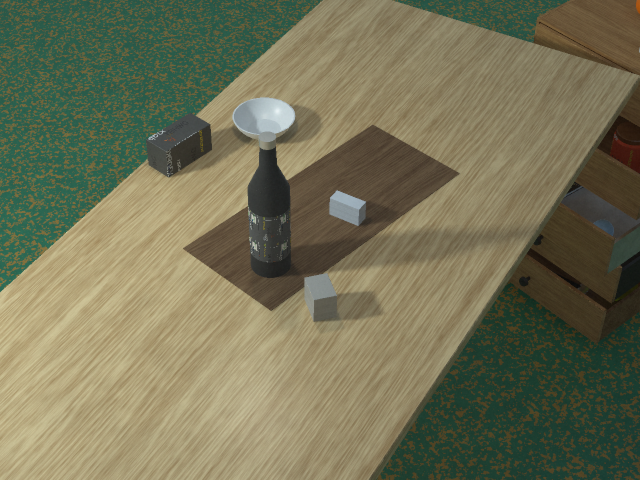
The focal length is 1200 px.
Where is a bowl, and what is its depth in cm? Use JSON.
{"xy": [263, 117], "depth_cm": 260.1}
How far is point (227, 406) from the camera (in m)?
2.015
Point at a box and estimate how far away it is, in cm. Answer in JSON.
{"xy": [179, 144], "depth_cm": 243.4}
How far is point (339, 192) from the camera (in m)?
2.360
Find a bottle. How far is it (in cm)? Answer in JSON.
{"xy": [269, 213], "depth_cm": 213.4}
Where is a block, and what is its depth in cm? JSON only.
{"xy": [320, 297], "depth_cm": 212.8}
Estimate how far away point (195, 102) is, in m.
3.937
